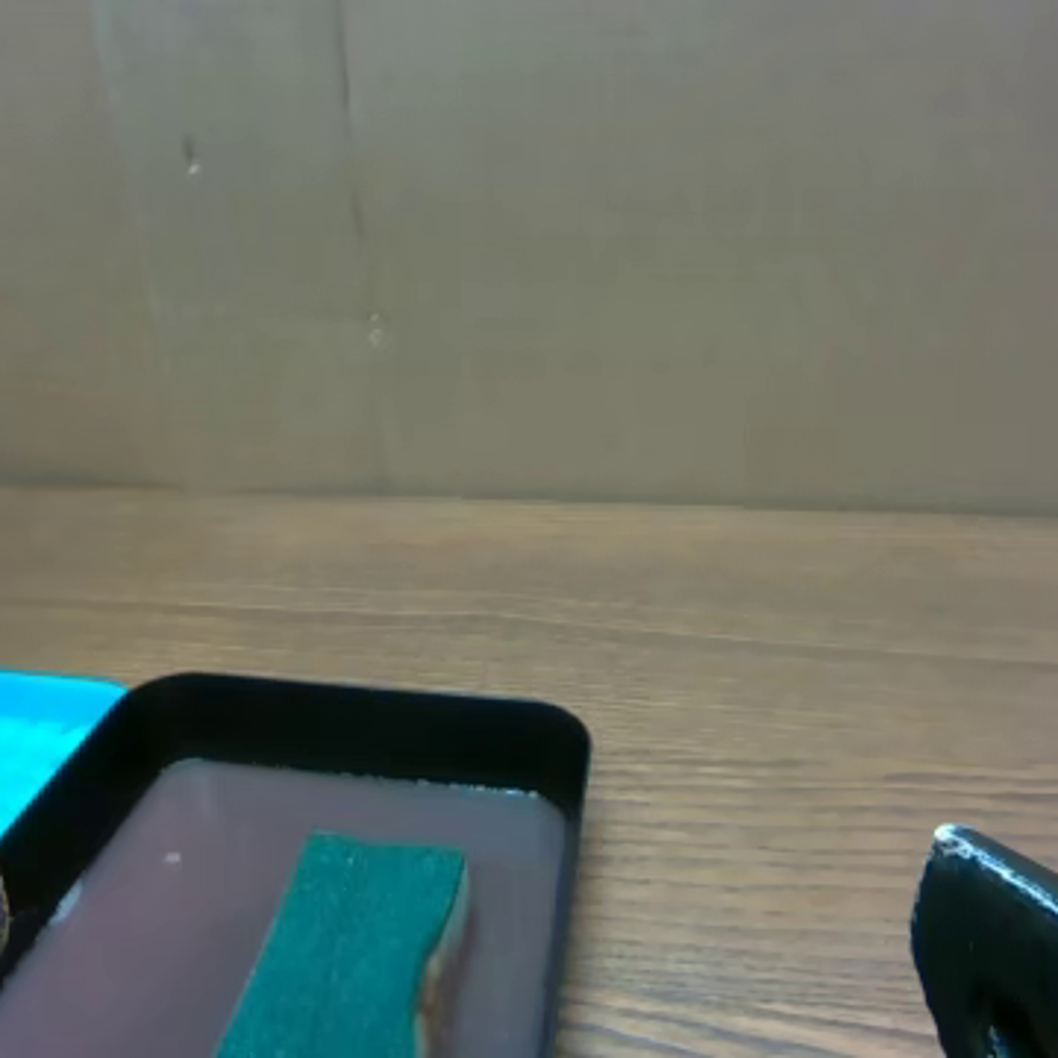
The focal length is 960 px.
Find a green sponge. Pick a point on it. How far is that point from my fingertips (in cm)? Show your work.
Where the fingertips would meet: pixel (450, 875), depth: about 9.5 cm
Green sponge: pixel (365, 927), depth: about 28.0 cm
Forward = object depth - fingertip depth = 28.0 - 9.5 = 18.5 cm
Right of the fingertips: about -2.5 cm
Down from the fingertips: about 8.3 cm
Straight-line distance = sqrt(forward^2 + right^2 + down^2) = sqrt(18.5^2 + (-2.5)^2 + 8.3^2) = 20.4 cm
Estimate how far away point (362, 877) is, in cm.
29.8
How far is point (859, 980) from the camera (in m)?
0.292
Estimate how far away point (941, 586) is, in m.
0.507
